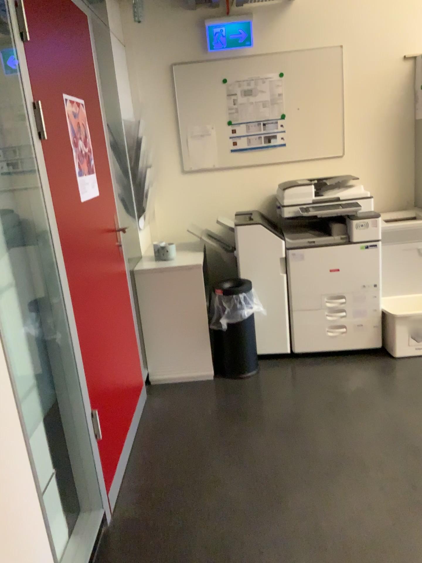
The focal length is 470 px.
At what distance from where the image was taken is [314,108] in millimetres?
3398

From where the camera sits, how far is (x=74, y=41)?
204 cm

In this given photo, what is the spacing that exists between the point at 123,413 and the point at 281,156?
2198 mm

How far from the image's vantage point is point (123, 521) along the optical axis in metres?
1.90

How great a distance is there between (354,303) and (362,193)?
2.44 feet

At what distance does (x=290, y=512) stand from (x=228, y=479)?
0.32 meters

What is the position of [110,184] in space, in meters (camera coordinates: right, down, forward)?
(-0.51, -0.46, 2.40)

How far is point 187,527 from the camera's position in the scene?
185 centimetres

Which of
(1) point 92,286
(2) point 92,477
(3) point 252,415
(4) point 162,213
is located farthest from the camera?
(4) point 162,213

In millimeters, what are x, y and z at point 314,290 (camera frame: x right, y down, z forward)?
(677, 97, 3055)

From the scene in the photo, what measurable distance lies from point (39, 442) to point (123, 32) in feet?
8.82

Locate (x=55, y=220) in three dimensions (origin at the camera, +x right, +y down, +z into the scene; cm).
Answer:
(-53, -19, 162)

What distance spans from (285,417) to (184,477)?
0.66 meters

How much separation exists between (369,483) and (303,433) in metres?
0.44

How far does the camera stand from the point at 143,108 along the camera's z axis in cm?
342

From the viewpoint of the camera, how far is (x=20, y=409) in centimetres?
144

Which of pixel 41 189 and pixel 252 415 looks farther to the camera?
pixel 252 415

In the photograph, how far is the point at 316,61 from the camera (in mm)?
3322

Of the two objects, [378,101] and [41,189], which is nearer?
[41,189]

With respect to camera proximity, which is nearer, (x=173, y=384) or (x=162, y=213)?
(x=173, y=384)

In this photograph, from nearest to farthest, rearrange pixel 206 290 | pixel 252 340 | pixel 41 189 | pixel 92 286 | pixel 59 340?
pixel 41 189 → pixel 59 340 → pixel 92 286 → pixel 252 340 → pixel 206 290

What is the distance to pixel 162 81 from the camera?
3391 millimetres

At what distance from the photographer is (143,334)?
2.95 m
